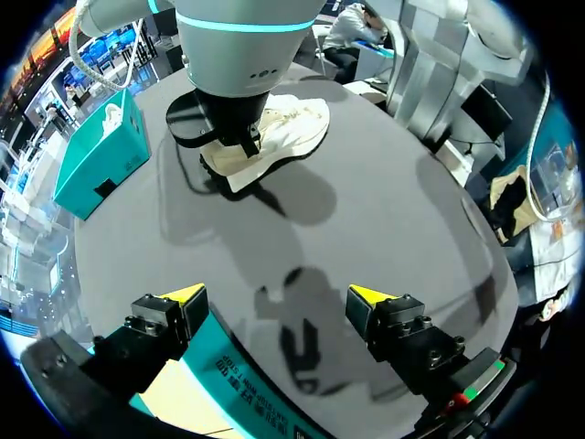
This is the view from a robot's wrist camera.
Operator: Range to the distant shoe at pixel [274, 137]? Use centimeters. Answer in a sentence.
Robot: The picture puts the distant shoe at pixel [274, 137] at a depth of 29.5 cm.
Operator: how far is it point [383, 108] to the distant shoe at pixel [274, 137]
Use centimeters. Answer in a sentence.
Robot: Point [383, 108] and the distant shoe at pixel [274, 137] are 88.7 cm apart.
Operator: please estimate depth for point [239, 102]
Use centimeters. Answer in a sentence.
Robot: The camera sees point [239, 102] at a depth of 16.5 cm.
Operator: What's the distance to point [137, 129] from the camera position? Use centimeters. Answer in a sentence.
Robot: Point [137, 129] sits 38.0 cm from the camera.
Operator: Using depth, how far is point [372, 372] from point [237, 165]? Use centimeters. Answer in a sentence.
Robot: Between point [372, 372] and point [237, 165], the distance is 41.1 cm.
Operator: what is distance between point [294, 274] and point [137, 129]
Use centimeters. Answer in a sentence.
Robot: Point [294, 274] and point [137, 129] are 55.6 cm apart.
